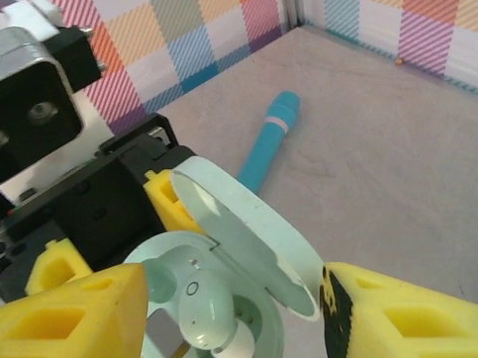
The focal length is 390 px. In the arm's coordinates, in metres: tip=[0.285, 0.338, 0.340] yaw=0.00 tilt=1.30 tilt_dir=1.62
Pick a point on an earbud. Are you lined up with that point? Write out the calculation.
Earbud: pixel (207, 309)
Going straight down, the gripper lands at: (250, 327)
Gap right in the picture ~ -0.011 m
Gap up in the picture ~ 0.002 m
Picture right, in the arm's axes = (cos(yaw), sin(yaw)) = (cos(0.00), sin(0.00)) = (1.000, 0.000)
Picture up, in the arm's axes = (-sin(yaw), cos(yaw)) = (0.000, 1.000)
Move = gap right * picture right + gap up * picture up = -0.011 * (1.000, 0.000) + 0.002 * (0.000, 1.000) = (-0.011, 0.002) m
Goal = tip + move = (0.285, 0.338) + (-0.011, 0.002) = (0.274, 0.340) m
Distance to move = sqrt((-0.011)**2 + 0.002**2) = 0.011 m
Lined up (within 0.02 m)? 0.011 < 0.02, so yes
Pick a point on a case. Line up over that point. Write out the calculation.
Case: pixel (172, 294)
Going straight down, the gripper lands at: (250, 327)
Gap right in the picture ~ -0.024 m
Gap up in the picture ~ 0.012 m
Picture right, in the arm's axes = (cos(yaw), sin(yaw)) = (cos(0.00), sin(0.00)) = (1.000, 0.000)
Picture up, in the arm's axes = (-sin(yaw), cos(yaw)) = (0.000, 1.000)
Move = gap right * picture right + gap up * picture up = -0.024 * (1.000, 0.000) + 0.012 * (0.000, 1.000) = (-0.024, 0.012) m
Goal = tip + move = (0.285, 0.338) + (-0.024, 0.012) = (0.261, 0.350) m
Distance to move = sqrt((-0.024)**2 + 0.012**2) = 0.027 m
Lined up before the move (within 0.02 m)? 0.027 >= 0.02, so no
